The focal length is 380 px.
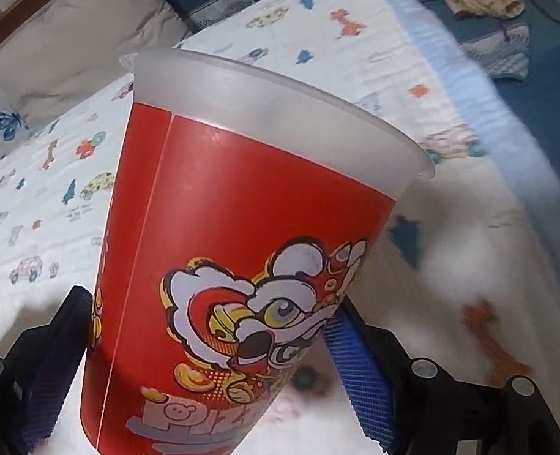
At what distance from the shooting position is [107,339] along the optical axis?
8.7 centimetres

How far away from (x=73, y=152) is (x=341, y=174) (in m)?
0.41

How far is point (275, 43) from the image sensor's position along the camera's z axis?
33.5 cm

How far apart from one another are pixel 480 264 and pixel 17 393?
195mm

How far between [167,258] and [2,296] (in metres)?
0.35

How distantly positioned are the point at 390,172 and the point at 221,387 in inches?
2.48

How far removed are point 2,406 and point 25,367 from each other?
12 millimetres

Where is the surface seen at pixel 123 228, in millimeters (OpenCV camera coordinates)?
(-36, 1, 81)

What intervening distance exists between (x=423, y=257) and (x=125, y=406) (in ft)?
0.52

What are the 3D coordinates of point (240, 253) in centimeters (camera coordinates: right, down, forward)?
(-0.8, 0.5, 7.5)

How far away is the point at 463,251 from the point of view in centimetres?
18.1

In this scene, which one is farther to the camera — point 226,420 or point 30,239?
point 30,239

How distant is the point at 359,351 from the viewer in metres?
0.10

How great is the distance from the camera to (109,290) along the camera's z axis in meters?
0.09

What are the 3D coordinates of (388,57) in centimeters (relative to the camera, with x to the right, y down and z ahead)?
(9.0, -12.9, 26.8)

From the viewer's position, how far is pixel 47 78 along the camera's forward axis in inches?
35.00

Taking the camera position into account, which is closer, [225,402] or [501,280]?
[225,402]

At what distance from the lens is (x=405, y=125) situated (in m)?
0.23

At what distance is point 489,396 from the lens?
3.09 inches

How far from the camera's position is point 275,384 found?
3.77 inches

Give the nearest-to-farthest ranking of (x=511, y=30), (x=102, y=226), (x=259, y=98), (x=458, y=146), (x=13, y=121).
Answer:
(x=259, y=98)
(x=458, y=146)
(x=102, y=226)
(x=511, y=30)
(x=13, y=121)

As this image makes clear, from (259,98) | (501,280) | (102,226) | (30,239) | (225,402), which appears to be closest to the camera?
(259,98)

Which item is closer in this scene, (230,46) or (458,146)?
(458,146)
